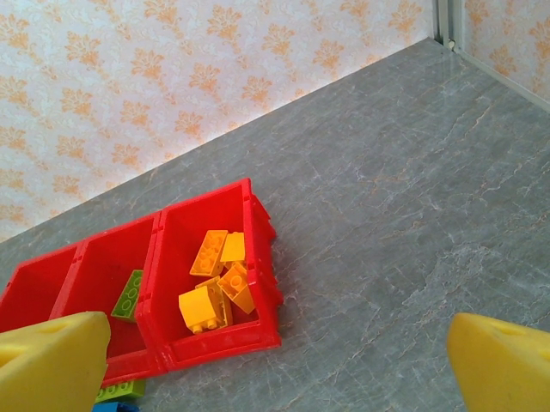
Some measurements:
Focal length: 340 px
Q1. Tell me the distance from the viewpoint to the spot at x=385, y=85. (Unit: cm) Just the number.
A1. 53.7

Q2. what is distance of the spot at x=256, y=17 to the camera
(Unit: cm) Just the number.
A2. 53.6

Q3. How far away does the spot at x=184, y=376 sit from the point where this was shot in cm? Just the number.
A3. 35.2

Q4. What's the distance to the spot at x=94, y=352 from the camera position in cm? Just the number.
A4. 8.6

